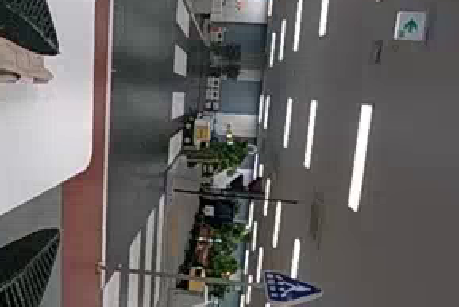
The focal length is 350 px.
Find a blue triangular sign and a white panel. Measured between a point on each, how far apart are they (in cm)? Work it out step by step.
Blue triangular sign: pixel (291, 288), depth ≈ 297.3 cm
White panel: pixel (410, 26), depth ≈ 283.1 cm
Offset in the image plane ≈ 242.2 cm
Depth offset = 297.3 - 283.1 = 14.2 cm
Straight-line distance = sqrt(offset in the image plane^2 + depth offset^2) = sqrt(242.2^2 + 14.2^2) = 242.6 cm
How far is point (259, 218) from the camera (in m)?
11.91
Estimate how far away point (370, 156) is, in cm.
383.0
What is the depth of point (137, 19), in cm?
396.9
